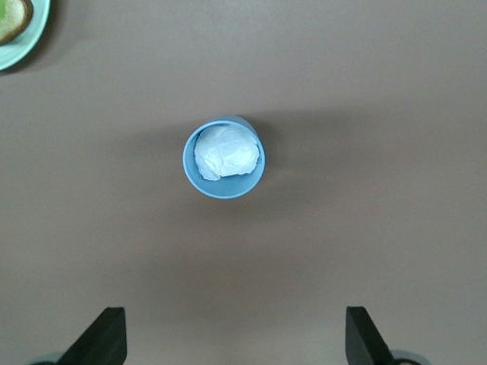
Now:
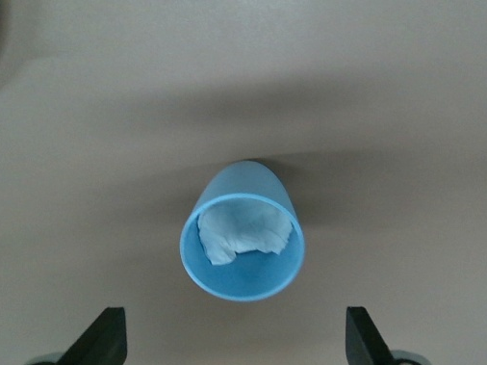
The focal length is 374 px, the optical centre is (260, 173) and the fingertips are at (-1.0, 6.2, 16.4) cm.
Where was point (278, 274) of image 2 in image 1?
[249, 184]
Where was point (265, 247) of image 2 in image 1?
[241, 171]
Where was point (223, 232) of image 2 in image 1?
[211, 160]
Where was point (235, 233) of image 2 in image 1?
[220, 161]
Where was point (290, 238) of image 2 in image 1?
[257, 161]
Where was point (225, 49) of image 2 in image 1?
[215, 35]
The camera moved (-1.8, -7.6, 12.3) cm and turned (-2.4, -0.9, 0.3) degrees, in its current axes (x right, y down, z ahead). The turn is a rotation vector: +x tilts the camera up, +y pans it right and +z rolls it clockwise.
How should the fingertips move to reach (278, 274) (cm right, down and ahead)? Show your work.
Match in image 1: (249, 184)
Lens distortion: small
Corrected for the turn = (249, 184) rotated by (2.4, 0.9, -0.3) degrees = (255, 168)
Disparity in y = 168 - 274 = -106 px
Pixels from centre = 168 - 173 = -5 px
Depth = (focal length * move down - pixels from centre * move ahead) / disparity = (374 * (-7.6) - (-5) * 12.3) / (-106) = (-2842.4 - (-61.5)) / (-106) = -2780.9 / (-106) = 26.2 cm
Right of the camera = (x - centre x) * depth / focal length = (278 - 260) * 26.2 / 374 = 1.3 cm
Down from the camera = (y - centre y) * depth / focal length = (274 - 173) * 26.2 / 374 = 7.1 cm
Offset = (right, down, depth) - fingertips = (1.3, 7.1, 26.2) - (-1.0, 6.2, 16.4) = (2.3, 0.9, 9.8) cm
Between the fingers? no
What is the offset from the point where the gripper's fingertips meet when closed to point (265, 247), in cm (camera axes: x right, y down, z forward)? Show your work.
Match in image 1: (241, 171)
Lens distortion: small
Corrected for the turn = (241, 171) rotated by (2.4, 0.9, -0.3) degrees = (247, 155)
Disparity in y = 155 - 247 = -92 px
Pixels from centre = 155 - 173 = -18 px
Depth = (focal length * move down - pixels from centre * move ahead) / disparity = (374 * (-7.6) - (-18) * 12.3) / (-92) = (-2842.4 - (-221.4)) / (-92) = -2621 / (-92) = 28.5 cm
Right of the camera = (x - centre x) * depth / focal length = (265 - 260) * 28.5 / 374 = 0.4 cm
Down from the camera = (y - centre y) * depth / focal length = (247 - 173) * 28.5 / 374 = 5.6 cm
Offset = (right, down, depth) - fingertips = (0.4, 5.6, 28.5) - (-1.0, 6.2, 16.4) = (1.4, -0.6, 12.1) cm
Between the fingers? no
